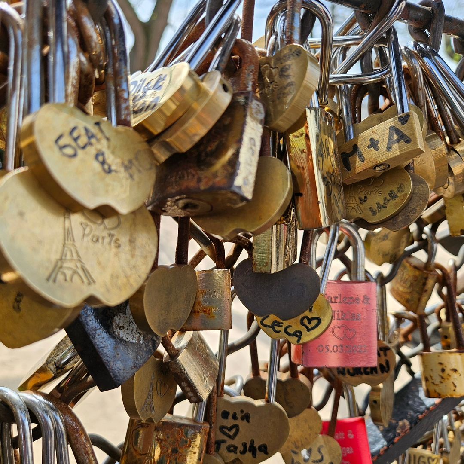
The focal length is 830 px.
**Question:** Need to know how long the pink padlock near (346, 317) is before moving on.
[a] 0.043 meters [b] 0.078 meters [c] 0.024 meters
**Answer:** [b] 0.078 meters

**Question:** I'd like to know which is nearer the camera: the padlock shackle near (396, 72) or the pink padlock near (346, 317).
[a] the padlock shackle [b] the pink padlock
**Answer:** [a] the padlock shackle

